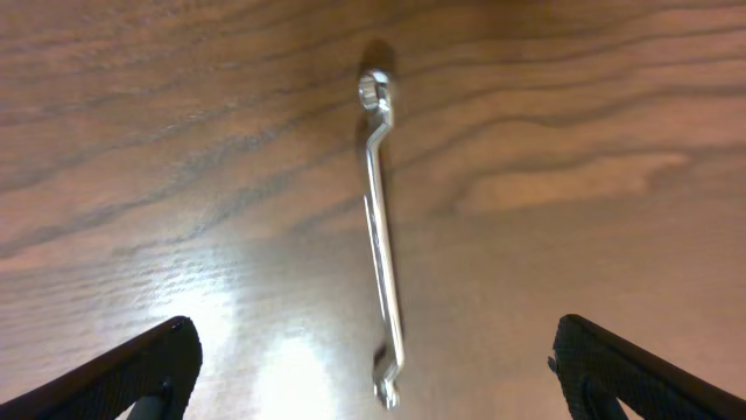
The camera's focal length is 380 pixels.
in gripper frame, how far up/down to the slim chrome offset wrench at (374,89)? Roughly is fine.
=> 0.05m up.
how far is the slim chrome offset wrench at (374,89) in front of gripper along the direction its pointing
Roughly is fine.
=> 0.09m forward.
